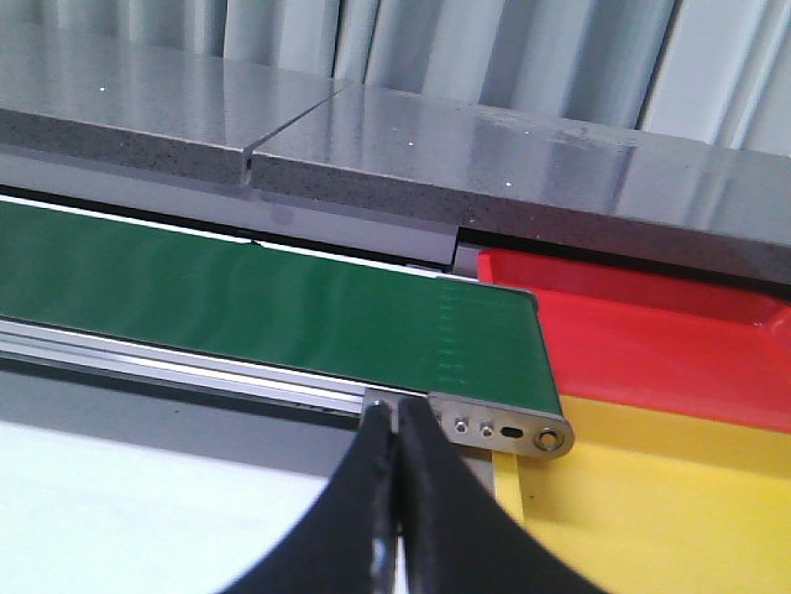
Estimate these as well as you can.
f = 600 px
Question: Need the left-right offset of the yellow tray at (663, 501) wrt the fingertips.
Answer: 16.2 centimetres to the right.

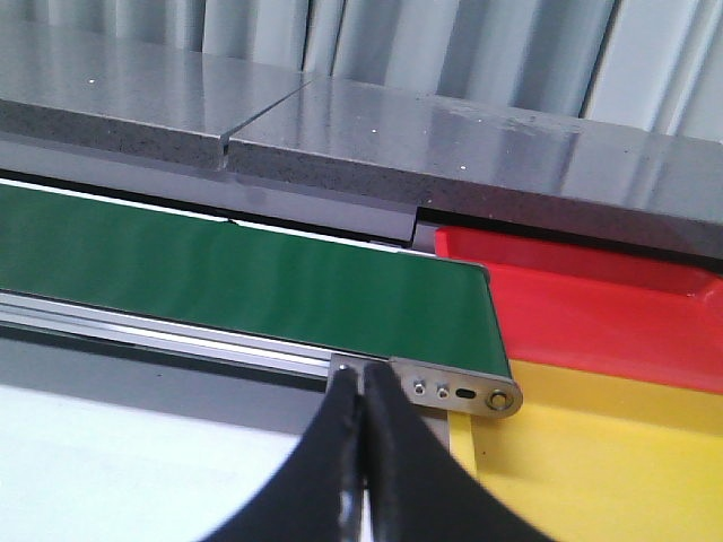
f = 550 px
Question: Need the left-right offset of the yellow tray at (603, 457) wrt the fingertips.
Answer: 16.1 centimetres to the right.

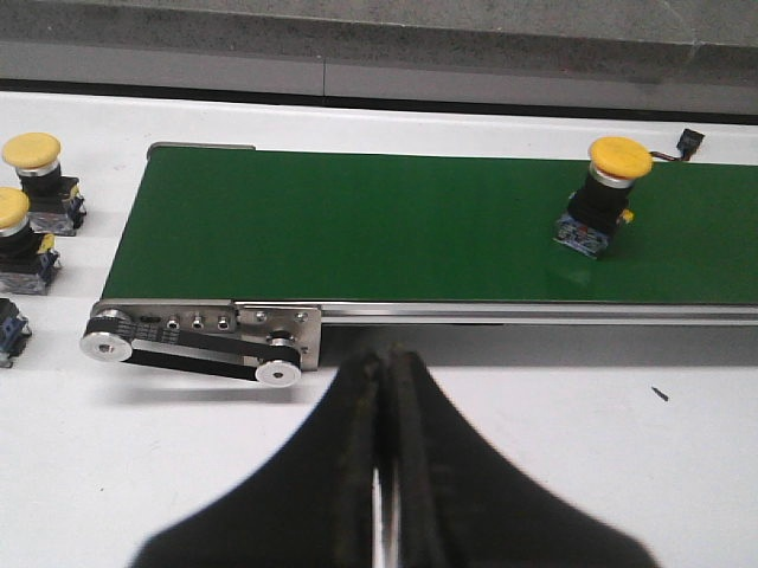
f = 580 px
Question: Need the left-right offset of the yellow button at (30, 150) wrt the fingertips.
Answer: 24.1 centimetres to the left.

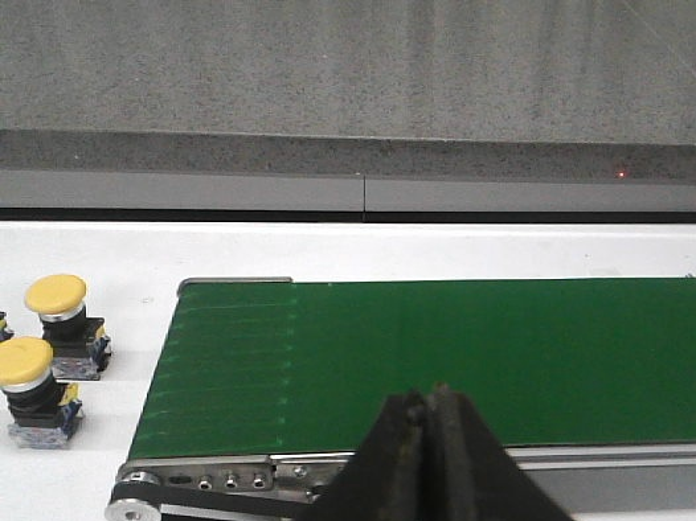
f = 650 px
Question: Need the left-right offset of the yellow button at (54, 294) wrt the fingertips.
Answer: 24.2 centimetres to the left.

